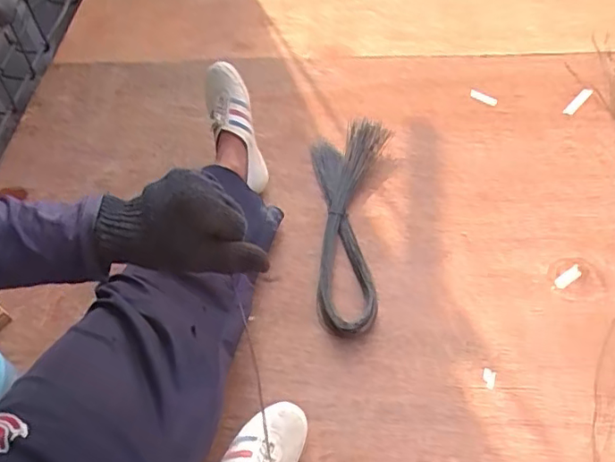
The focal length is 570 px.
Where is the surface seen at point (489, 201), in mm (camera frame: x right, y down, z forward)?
(340, -56, 1063)

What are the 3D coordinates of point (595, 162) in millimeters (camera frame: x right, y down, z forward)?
(572, -136, 1128)

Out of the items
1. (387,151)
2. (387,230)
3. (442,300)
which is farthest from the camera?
(387,151)

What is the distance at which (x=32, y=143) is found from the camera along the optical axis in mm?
1340

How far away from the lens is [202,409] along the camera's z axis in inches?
24.78

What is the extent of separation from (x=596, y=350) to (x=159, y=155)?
922 millimetres

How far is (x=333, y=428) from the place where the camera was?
82.2 centimetres

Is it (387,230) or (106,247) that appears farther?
(387,230)

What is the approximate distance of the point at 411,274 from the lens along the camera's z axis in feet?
3.197

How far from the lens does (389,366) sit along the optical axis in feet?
2.877

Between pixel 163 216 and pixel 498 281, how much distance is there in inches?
25.83

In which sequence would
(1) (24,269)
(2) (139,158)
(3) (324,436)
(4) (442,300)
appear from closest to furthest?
1. (1) (24,269)
2. (3) (324,436)
3. (4) (442,300)
4. (2) (139,158)

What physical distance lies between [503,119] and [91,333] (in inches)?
37.48

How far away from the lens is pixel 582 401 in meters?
0.823

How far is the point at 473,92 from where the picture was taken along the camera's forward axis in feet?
4.322

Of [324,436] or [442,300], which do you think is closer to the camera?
[324,436]

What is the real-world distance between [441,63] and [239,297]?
822 millimetres

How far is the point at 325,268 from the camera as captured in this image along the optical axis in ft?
3.222

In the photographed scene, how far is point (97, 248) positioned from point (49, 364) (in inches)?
8.21

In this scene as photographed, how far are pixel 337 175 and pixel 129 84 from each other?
691mm

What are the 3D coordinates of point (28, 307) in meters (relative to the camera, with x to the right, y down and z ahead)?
(-0.501, 0.137, 1.019)

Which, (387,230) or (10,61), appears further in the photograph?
(10,61)

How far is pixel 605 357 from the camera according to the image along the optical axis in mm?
864
